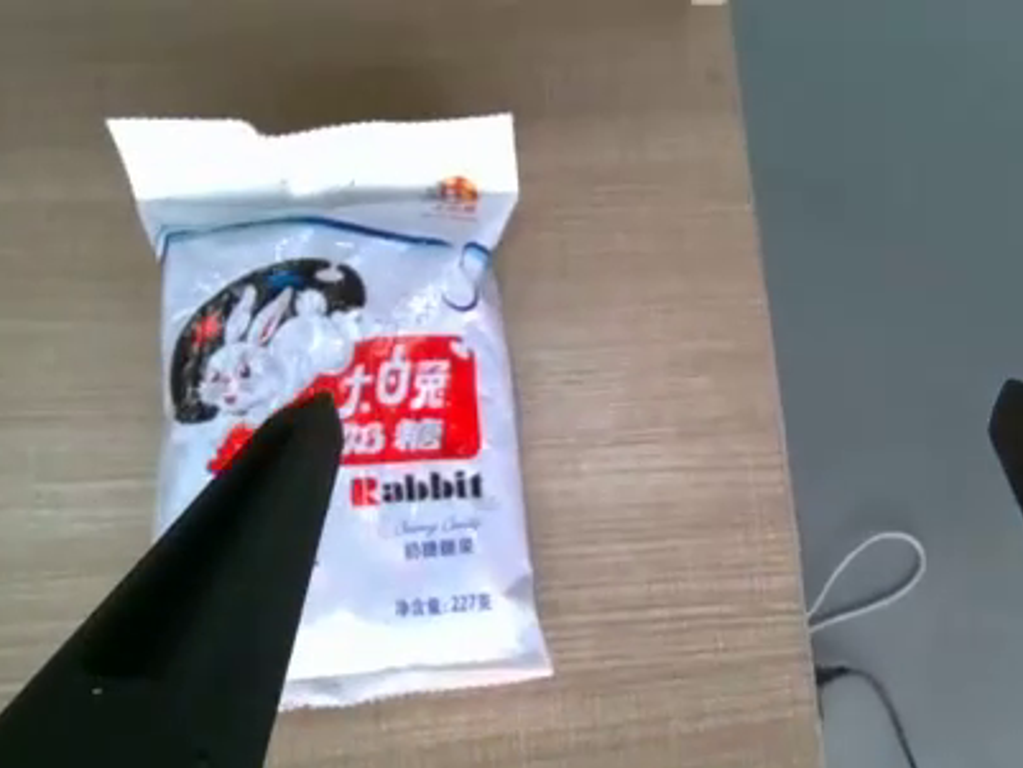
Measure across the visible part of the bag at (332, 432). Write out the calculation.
Actual size ≈ 19.7 cm
Edge pixels: (312, 130), (351, 703)
Size in pixels = √((351 − 312)² + (703 − 130)²) = 574 px
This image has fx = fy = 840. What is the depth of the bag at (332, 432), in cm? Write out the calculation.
Distance = focal length × actual size ÷ size in pixels = 840 × 19.7 ÷ 574 = 28.8 cm
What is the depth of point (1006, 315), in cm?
108.6
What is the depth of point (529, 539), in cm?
30.7
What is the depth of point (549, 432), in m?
0.32
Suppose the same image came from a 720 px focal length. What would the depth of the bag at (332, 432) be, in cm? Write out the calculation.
Distance = focal length × actual size ÷ size in pixels = 720 × 19.7 ÷ 574 = 24.7 cm
